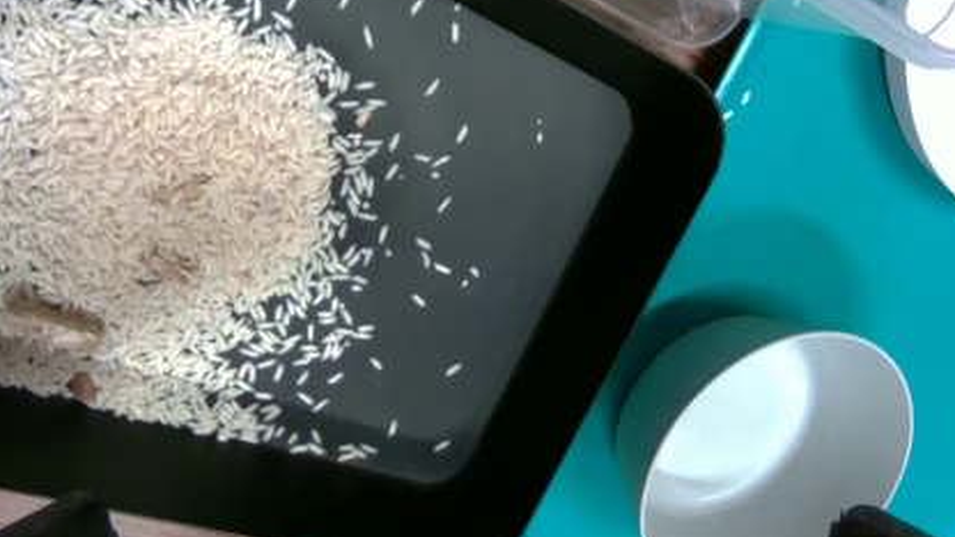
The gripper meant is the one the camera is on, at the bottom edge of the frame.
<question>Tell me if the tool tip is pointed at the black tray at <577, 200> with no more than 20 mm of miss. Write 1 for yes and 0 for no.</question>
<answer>0</answer>
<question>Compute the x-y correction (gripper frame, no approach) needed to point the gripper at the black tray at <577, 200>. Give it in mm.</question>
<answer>37 mm right, 25 mm down.</answer>
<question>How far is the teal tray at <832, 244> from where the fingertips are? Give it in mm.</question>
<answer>270 mm.</answer>
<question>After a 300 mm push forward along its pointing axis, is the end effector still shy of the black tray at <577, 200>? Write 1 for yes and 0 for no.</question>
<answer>0</answer>
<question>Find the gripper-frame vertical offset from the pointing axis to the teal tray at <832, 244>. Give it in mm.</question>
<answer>56 mm down.</answer>
